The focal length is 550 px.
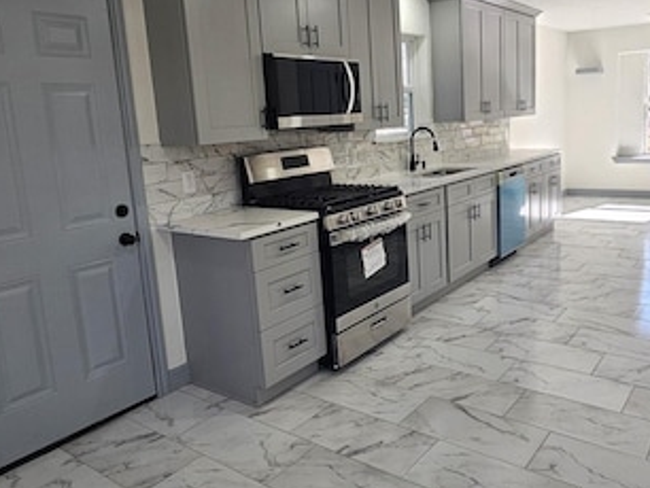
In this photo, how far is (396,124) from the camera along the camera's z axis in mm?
3977

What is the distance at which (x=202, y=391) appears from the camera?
317 cm

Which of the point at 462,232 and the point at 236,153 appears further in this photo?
the point at 462,232

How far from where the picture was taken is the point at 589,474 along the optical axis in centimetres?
213

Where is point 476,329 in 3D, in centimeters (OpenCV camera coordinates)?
(103, 56, 362)

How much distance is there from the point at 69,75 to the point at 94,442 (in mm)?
1711

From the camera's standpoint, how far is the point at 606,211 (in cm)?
693

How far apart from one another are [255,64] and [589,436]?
2.46 m

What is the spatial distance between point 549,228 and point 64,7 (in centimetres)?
511

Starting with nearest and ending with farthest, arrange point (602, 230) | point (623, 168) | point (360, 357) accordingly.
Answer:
point (360, 357) → point (602, 230) → point (623, 168)

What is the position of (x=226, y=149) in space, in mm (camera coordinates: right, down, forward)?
(-560, -567, 3301)

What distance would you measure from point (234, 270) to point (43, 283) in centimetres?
84

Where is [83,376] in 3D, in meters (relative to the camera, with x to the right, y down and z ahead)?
(-1.13, 0.62, 2.83)

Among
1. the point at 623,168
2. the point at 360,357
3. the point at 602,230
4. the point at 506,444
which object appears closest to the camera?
the point at 506,444

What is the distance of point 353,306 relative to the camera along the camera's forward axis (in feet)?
10.7

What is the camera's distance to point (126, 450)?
2681 millimetres

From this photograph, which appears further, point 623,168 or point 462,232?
point 623,168

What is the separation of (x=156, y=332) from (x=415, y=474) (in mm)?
1562

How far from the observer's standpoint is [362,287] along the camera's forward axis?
330 centimetres

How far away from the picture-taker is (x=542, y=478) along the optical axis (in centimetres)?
215

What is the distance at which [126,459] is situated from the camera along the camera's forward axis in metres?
2.61

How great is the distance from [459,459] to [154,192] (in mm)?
1990

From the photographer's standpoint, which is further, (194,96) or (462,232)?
(462,232)
